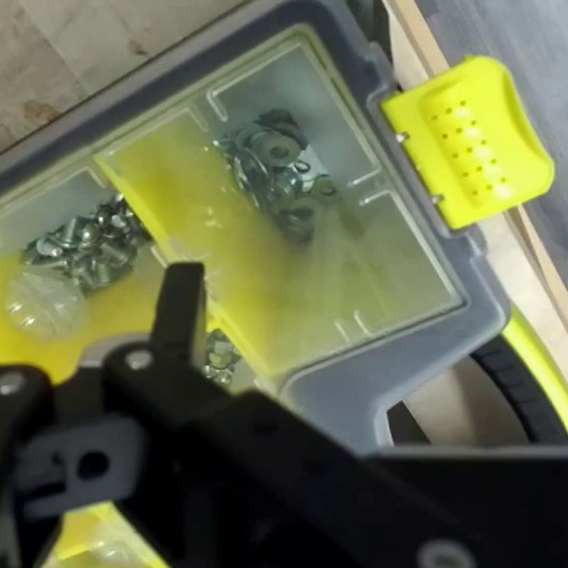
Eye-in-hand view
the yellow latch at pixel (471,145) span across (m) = 0.03
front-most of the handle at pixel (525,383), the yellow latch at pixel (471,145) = yellow latch
